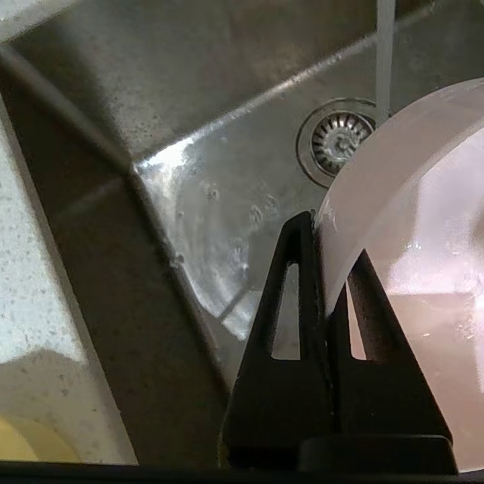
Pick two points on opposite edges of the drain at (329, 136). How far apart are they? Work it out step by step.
Physical span ≈ 10.9 cm
Opposite edges: (303, 169), (360, 99)
Span in the image = √((360 - 303)² + (169 - 99)²) = 90 px
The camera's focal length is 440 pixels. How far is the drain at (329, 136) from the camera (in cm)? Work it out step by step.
Depth = focal length · physical span / span in the image = 440 · 10.9 / 90 = 53.3 cm
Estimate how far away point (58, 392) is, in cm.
23.0
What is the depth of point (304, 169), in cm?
50.3
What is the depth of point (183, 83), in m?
0.46
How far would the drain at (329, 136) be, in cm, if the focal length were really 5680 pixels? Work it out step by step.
Depth = focal length · physical span / span in the image = 5680 · 10.9 / 90 = 687.9 cm
